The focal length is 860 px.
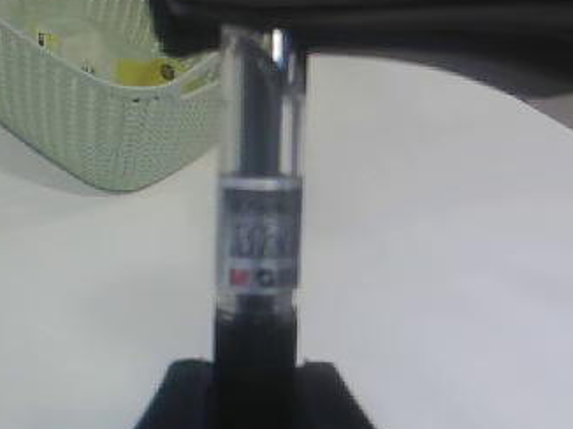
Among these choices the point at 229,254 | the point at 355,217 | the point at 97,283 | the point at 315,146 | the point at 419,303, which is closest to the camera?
the point at 229,254

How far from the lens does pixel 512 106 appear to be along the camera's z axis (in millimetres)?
685

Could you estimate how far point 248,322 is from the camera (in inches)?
4.11

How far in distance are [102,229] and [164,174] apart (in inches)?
2.20

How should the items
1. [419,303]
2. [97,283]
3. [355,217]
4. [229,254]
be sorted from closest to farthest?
[229,254] < [97,283] < [419,303] < [355,217]

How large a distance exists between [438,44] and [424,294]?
1.388ft

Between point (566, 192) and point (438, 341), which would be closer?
point (438, 341)

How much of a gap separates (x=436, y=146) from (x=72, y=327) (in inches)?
11.96

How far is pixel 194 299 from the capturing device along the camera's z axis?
47.7cm

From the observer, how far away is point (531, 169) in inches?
24.89

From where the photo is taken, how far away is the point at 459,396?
470mm

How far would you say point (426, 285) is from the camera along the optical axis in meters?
0.524

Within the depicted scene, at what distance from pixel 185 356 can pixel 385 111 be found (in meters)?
0.278

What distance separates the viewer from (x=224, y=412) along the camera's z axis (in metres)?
0.106

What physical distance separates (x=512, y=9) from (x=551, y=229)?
1.692ft

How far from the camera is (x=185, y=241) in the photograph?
1.660ft

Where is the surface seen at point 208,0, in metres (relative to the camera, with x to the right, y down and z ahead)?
(-0.008, -0.023, 0.093)

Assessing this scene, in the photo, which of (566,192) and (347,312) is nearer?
(347,312)

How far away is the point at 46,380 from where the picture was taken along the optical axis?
42.0 centimetres

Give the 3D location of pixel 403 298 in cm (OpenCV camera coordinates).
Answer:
(6.8, 4.9, 51.3)

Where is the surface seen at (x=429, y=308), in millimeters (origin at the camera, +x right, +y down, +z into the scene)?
(83, 55, 512)

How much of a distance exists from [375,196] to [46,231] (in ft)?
0.703

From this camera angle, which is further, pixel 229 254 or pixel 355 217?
pixel 355 217
